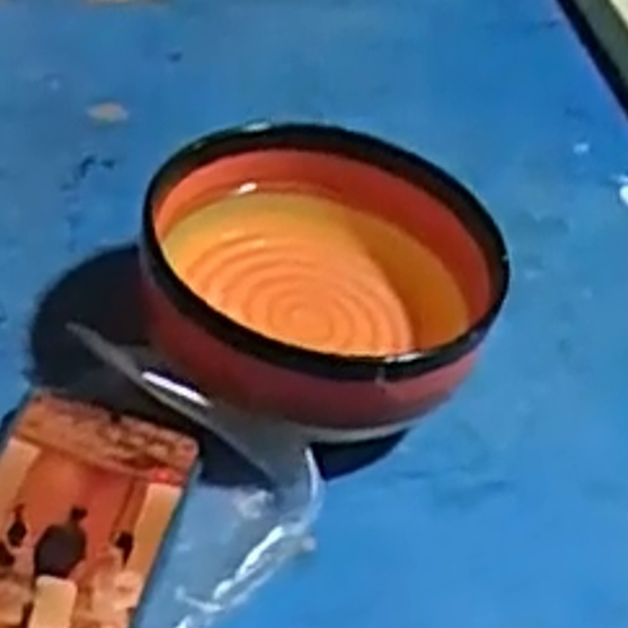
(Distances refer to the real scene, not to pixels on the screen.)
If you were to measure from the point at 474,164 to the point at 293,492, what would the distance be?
10.76 inches

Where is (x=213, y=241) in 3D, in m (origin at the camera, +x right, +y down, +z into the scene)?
(-0.044, -0.031, 0.631)

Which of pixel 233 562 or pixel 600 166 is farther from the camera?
pixel 600 166

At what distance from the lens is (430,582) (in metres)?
0.56

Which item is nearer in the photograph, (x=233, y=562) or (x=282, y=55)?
(x=233, y=562)

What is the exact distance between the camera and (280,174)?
0.63 metres

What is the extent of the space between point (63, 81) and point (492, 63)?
0.25 meters

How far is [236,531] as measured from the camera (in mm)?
563

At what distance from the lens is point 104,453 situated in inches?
22.36

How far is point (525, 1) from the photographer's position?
904mm

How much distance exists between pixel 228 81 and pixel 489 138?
0.472 ft

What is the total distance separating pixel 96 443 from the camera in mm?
572

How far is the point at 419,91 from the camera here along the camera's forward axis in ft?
2.71

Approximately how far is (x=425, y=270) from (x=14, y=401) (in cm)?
17.7

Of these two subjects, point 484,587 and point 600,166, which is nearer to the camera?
point 484,587

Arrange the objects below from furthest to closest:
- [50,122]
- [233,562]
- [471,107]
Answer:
[471,107] > [50,122] > [233,562]

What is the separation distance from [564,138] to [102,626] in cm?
42.3

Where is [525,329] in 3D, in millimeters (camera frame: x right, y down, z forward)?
(97, 8, 682)

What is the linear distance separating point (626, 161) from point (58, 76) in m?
0.31

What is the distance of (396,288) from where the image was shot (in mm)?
605

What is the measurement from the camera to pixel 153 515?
54.8 centimetres

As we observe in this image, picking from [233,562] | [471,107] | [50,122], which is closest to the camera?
[233,562]

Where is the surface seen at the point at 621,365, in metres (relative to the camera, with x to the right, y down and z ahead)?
(0.141, 0.024, 0.681)
